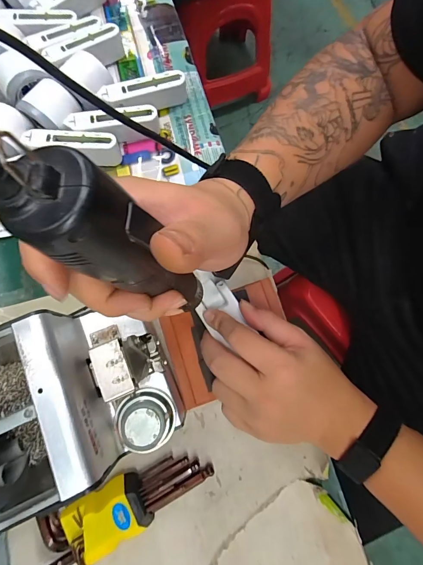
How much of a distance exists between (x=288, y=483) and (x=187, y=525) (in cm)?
10.9

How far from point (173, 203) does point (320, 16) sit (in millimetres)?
1873

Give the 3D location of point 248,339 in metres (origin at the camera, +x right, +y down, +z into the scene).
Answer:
(0.031, 0.045, 0.283)

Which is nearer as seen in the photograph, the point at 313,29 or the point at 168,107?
the point at 168,107

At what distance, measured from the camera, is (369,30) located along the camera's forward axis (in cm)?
27.2

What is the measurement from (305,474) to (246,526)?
0.250 ft

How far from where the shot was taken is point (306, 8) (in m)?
1.513

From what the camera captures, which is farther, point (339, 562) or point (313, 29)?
point (313, 29)

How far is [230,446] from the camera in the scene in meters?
0.372

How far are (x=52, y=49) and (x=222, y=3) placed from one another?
0.775 m

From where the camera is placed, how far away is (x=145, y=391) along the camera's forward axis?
0.299 meters

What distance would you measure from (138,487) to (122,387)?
0.135m

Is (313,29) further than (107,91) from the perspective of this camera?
Yes

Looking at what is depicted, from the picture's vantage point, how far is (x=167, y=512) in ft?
1.183

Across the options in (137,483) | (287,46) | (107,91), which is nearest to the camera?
(137,483)

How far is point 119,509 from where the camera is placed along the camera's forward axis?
1.115 feet

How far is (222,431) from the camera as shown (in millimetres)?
372

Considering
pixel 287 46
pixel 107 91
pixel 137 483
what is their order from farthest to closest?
1. pixel 287 46
2. pixel 107 91
3. pixel 137 483

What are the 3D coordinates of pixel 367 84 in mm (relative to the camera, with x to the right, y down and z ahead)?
(135, -170, 275)

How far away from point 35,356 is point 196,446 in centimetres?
20.6

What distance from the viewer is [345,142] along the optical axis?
281 millimetres

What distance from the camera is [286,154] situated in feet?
0.817

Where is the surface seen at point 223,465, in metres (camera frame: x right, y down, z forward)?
(0.013, 0.189, 0.371)
